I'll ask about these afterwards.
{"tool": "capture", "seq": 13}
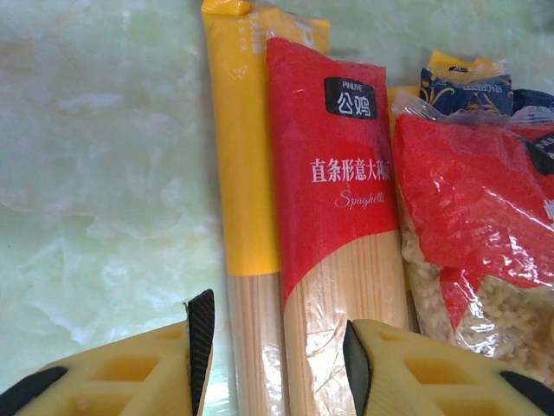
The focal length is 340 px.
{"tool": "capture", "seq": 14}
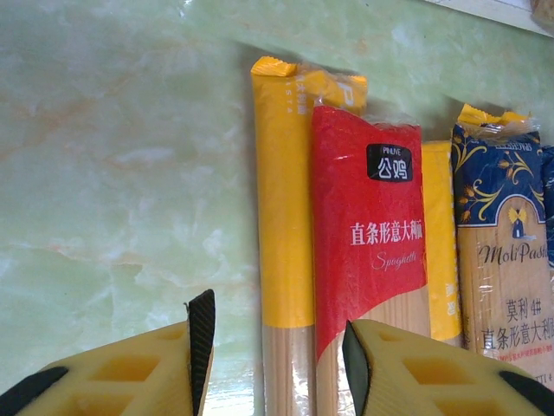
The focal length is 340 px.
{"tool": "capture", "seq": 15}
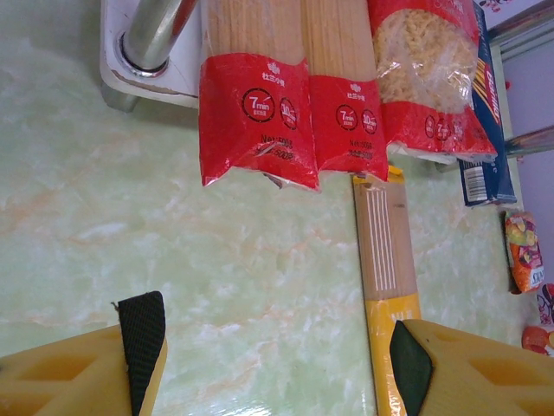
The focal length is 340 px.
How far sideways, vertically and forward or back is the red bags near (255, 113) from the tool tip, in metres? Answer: 0.016 m to the left, 0.024 m up, 0.130 m forward
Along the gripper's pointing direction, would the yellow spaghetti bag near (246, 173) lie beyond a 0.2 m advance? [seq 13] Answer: no
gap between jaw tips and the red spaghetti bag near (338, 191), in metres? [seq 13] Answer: 0.093 m
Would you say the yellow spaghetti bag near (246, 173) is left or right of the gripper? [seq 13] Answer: left
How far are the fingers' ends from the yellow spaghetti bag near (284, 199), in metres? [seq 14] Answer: 0.102 m
